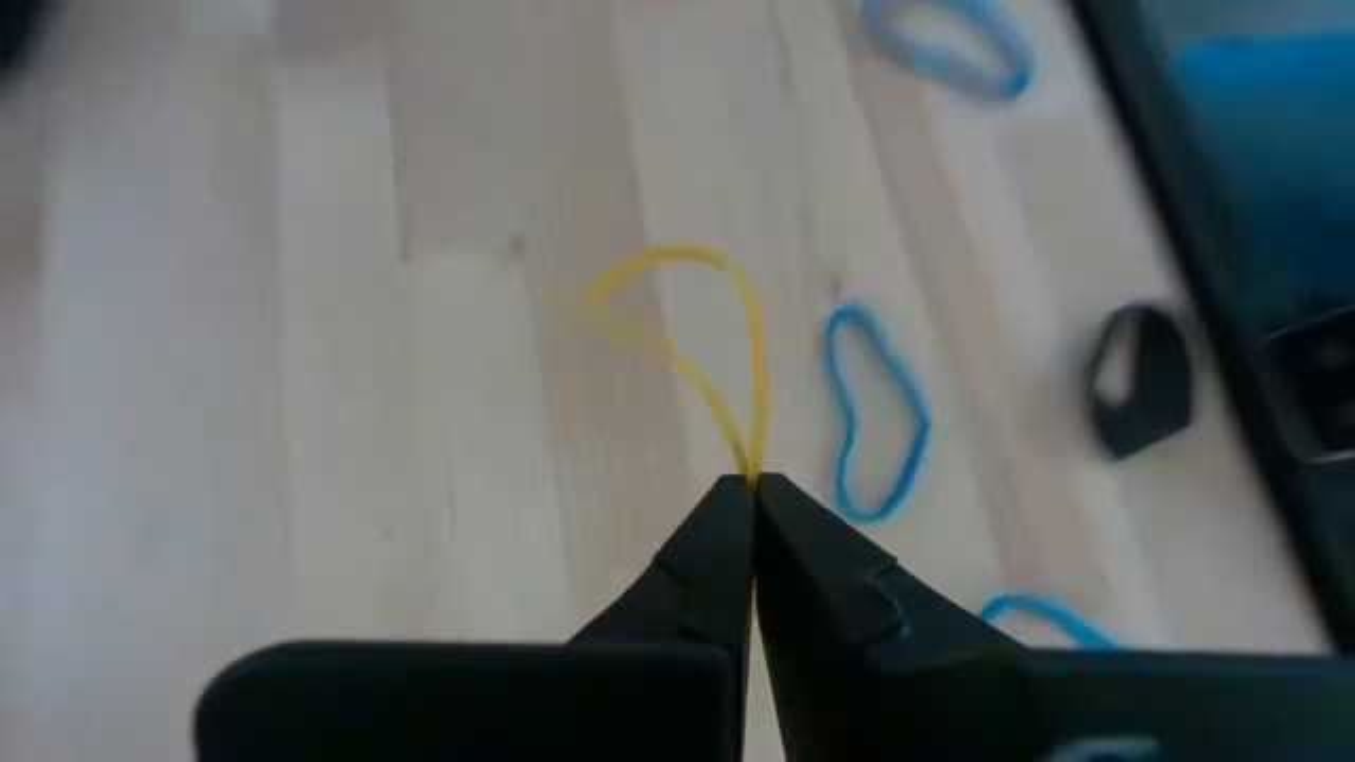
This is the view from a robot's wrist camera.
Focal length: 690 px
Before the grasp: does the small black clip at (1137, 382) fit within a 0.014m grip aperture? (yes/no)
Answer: No.
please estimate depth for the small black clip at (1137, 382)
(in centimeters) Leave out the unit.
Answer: 23.3
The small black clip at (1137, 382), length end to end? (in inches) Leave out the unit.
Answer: 2.0
